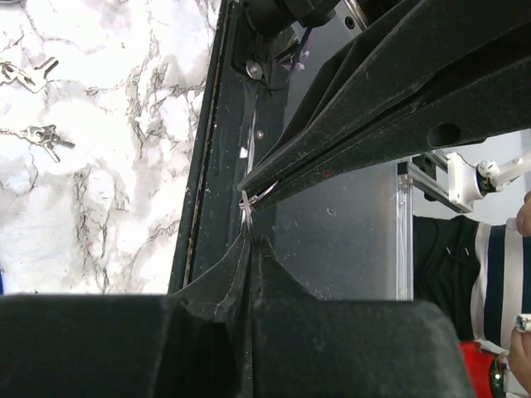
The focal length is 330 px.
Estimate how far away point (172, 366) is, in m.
0.040
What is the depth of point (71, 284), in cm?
29.9
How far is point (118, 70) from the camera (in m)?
0.351
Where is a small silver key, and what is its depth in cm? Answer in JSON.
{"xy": [34, 78], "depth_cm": 29.7}
